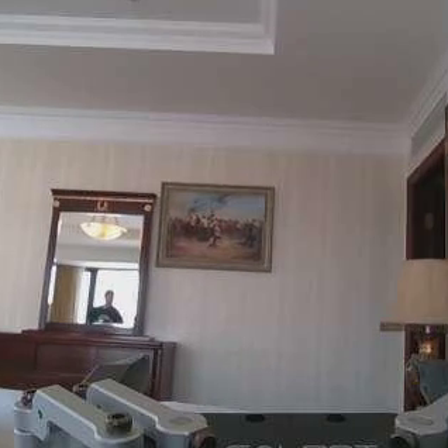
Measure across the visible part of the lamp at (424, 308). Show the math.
Physical size ≈ 39.5 cm
Edges: (404, 262), (439, 342)
Apparent size = √((439 − 404)² + (342 − 262)²) = 87 px
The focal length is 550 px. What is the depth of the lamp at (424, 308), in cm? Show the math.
Distance from the camera = focal length × physical size ÷ apparent size = 550 × 39.5 ÷ 87 = 249.7 cm
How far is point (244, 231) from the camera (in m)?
3.929
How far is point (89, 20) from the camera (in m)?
3.086
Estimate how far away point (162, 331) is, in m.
3.815
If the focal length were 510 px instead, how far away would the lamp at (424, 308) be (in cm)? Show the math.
Distance from the camera = focal length × physical size ÷ apparent size = 510 × 39.5 ÷ 87 = 231.6 cm
